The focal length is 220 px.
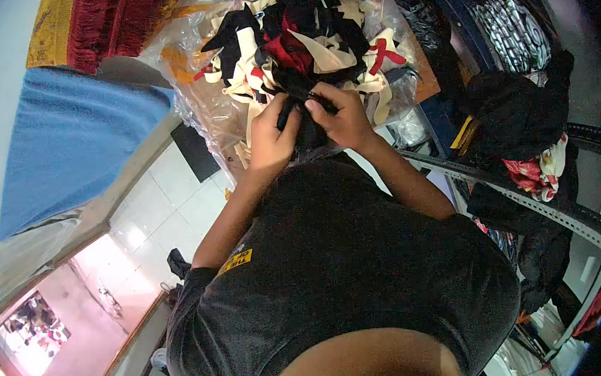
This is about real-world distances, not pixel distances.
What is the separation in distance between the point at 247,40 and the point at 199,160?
1.121 metres

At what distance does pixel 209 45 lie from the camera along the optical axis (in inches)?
19.86

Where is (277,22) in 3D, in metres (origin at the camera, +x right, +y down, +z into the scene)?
(-0.051, -0.411, 0.442)

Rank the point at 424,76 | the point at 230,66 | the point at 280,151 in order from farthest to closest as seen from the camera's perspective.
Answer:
the point at 424,76 > the point at 230,66 > the point at 280,151

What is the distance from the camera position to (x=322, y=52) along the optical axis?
0.453 m

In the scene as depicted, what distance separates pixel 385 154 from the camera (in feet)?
1.174

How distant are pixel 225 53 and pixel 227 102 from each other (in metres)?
0.154

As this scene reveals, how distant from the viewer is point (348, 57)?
0.493 meters

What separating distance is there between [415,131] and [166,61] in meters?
1.311

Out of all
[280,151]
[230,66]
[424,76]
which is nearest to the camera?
[280,151]

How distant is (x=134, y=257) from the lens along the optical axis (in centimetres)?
174.0

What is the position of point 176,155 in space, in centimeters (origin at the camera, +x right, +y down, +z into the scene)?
(-87.7, -23.2, 140.1)

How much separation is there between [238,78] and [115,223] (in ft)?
6.620

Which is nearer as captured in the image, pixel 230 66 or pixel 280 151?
pixel 280 151

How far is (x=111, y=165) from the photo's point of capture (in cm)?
72.3

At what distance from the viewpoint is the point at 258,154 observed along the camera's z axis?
1.100 ft

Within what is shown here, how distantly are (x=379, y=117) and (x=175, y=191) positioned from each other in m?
1.468

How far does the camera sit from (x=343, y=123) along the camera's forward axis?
0.319 metres

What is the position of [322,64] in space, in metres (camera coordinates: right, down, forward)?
(0.055, -0.292, 0.471)

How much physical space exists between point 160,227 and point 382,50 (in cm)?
192.8

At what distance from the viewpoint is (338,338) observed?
14.5 centimetres

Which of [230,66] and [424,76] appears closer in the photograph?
[230,66]
